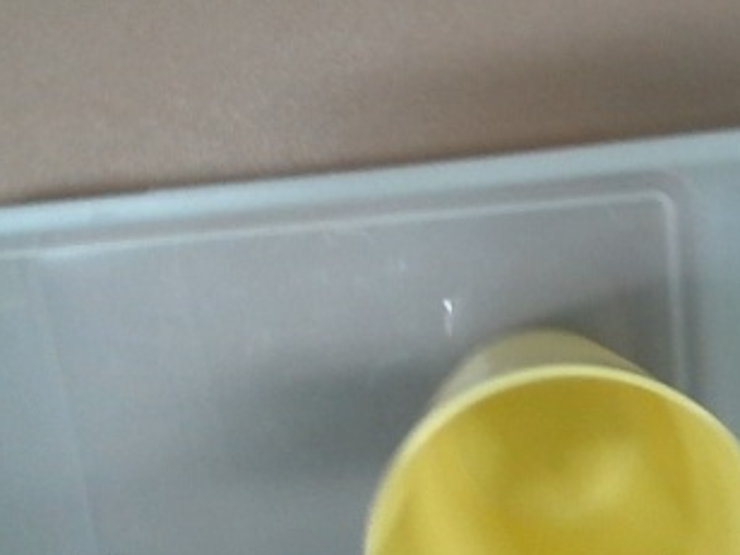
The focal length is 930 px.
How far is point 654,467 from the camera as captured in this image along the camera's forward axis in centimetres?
23.9

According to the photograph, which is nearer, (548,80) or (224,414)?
(548,80)

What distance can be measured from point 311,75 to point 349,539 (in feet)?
0.423

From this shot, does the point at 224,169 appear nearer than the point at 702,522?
No

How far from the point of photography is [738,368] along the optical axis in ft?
0.801

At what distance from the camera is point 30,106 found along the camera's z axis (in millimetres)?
259

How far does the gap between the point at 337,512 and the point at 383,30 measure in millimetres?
133

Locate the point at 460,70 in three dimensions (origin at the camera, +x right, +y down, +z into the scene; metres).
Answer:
(0.024, -0.054, 0.242)

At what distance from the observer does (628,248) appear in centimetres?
24.3

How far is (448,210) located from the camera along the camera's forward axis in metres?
0.247

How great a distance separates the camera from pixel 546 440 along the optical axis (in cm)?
25.2

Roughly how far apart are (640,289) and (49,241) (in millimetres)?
161

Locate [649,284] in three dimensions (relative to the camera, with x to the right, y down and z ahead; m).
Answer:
(0.075, 0.002, 0.244)

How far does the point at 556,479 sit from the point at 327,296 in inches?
3.16

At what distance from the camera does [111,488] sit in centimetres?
27.2

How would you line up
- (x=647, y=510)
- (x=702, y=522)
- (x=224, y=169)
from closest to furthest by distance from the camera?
(x=702, y=522) < (x=647, y=510) < (x=224, y=169)

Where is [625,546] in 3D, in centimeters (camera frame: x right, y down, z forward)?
(6.5, 6.8, 23.1)

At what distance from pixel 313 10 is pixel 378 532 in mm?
137

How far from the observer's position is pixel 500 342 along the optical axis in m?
0.250

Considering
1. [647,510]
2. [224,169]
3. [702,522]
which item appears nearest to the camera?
[702,522]

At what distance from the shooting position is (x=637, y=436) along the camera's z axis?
24.5cm

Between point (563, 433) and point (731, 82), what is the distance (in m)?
0.103

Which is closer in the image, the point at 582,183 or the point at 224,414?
the point at 582,183
